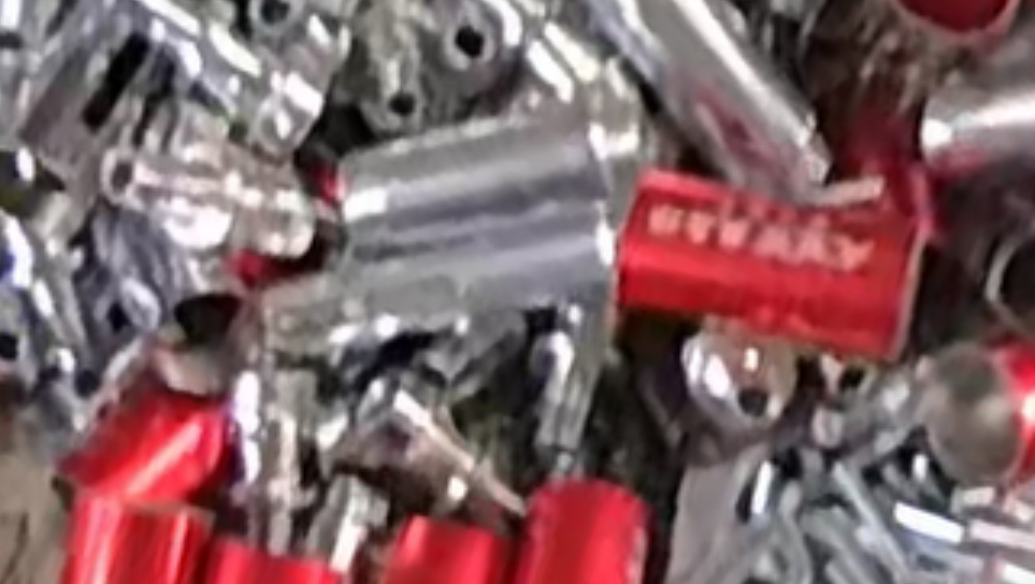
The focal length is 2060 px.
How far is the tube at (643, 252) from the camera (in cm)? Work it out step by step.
Opposite edges: (336, 178), (920, 274)
True size: about 13.0 cm
Apparent size = sqrt((920 - 336)^2 + (274 - 178)^2) = 592 px
Distance = focal length * true size / apparent size = 2060 * 13.0 / 592 = 45.2 cm
